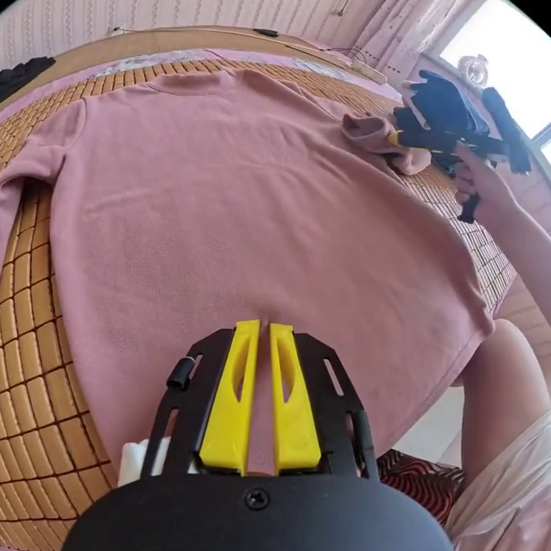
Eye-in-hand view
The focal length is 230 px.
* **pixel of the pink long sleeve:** column 222, row 194
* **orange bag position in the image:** not in view
